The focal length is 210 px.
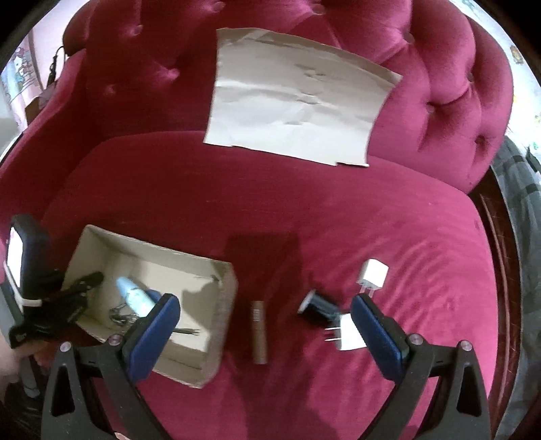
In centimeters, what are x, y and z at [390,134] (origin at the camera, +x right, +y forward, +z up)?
(24.5, 32.6, 19.9)

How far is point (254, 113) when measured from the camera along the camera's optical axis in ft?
1.077

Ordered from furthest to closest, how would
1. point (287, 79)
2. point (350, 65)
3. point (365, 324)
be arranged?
point (287, 79), point (350, 65), point (365, 324)

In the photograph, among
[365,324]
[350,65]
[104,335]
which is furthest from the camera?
[350,65]

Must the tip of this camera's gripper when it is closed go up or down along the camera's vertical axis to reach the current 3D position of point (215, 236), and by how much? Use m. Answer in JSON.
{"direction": "up", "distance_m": 0.034}

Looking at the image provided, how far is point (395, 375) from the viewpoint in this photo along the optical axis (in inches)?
2.24

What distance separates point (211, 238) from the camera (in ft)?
0.871

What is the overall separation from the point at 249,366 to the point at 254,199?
8.64 inches

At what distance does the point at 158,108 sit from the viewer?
0.349 m

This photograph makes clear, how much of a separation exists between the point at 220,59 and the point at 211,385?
47.2cm

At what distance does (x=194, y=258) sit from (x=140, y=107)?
41.6cm

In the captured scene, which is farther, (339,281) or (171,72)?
(171,72)

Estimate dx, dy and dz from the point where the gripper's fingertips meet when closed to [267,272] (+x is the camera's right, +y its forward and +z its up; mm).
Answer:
(0, 119, -9)

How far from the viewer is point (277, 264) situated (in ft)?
0.833

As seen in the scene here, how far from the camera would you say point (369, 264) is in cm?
23.3

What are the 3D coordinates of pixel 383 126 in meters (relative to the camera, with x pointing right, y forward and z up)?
(0.224, 0.317, 0.209)

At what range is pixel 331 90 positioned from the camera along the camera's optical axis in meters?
0.281

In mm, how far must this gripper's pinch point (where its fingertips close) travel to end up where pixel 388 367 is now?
85

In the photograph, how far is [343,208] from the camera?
294 millimetres

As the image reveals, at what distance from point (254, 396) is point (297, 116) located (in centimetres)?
42.6

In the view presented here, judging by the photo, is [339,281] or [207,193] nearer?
[339,281]

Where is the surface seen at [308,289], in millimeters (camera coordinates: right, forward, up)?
(49, 241, -66)

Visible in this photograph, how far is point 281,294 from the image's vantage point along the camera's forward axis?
238mm

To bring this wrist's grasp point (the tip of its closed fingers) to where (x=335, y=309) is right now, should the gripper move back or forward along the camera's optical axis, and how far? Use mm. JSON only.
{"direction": "forward", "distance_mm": 71}

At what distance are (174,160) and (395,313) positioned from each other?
1.404 ft

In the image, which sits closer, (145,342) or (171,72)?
(145,342)

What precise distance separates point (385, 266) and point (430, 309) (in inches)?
4.84
